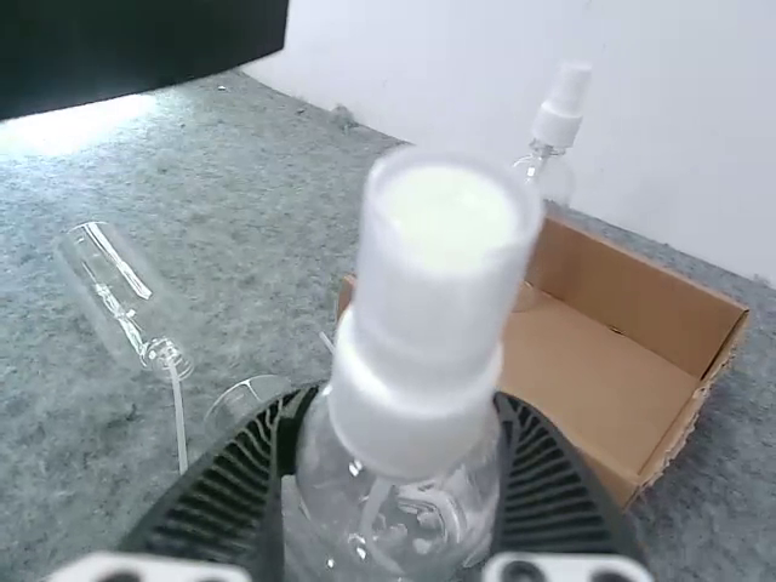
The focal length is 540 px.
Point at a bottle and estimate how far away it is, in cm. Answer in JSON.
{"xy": [546, 170], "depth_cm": 30.5}
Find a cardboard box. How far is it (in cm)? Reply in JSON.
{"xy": [618, 346], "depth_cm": 33.7}
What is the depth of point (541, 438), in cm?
10.3
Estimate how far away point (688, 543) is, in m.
0.237
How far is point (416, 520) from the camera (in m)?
0.102
